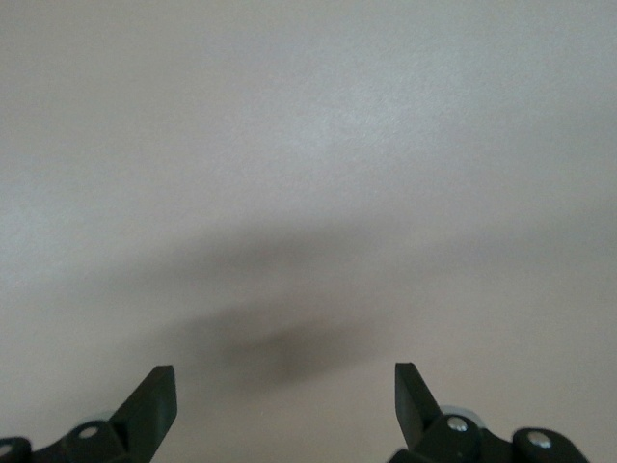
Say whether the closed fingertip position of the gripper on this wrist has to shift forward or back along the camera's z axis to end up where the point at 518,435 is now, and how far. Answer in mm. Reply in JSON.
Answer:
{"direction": "back", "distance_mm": 66}

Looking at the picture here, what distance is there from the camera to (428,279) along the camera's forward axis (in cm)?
27.6

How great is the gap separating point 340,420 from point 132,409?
0.698 feet

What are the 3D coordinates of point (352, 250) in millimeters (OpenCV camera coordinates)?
(30, 13, 273)

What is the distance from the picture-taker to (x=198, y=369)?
0.933 feet

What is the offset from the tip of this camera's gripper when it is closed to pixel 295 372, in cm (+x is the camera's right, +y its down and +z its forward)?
(-0.1, 4.7, 12.2)

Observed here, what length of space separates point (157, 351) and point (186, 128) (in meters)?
0.167

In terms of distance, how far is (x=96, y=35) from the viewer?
0.252 meters

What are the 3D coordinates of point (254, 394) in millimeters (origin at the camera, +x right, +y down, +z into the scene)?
(-44, 125, 288)

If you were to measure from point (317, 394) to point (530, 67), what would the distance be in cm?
28.4

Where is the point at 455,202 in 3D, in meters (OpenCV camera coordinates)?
(0.104, -0.022, 0.269)

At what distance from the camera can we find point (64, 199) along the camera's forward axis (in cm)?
26.7

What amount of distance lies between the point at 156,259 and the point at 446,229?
213 mm

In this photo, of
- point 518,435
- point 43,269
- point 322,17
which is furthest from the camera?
point 43,269

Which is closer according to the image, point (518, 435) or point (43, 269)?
point (518, 435)

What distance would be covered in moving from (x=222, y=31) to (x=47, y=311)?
241 mm

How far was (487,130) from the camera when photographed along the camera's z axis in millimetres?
262

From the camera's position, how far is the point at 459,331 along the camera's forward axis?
0.924ft

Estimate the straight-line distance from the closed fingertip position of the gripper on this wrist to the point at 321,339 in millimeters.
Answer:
121

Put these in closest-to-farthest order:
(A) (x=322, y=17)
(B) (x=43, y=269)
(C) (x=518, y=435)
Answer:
(C) (x=518, y=435) → (A) (x=322, y=17) → (B) (x=43, y=269)

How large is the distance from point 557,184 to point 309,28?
20.8cm

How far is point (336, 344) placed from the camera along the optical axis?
0.927 feet

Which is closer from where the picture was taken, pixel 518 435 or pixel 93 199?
pixel 518 435

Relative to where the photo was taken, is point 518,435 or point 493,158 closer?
point 518,435

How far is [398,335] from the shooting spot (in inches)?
11.09

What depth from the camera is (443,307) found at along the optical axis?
279 millimetres

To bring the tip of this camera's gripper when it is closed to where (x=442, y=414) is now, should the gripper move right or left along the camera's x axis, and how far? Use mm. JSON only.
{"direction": "right", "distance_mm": 51}
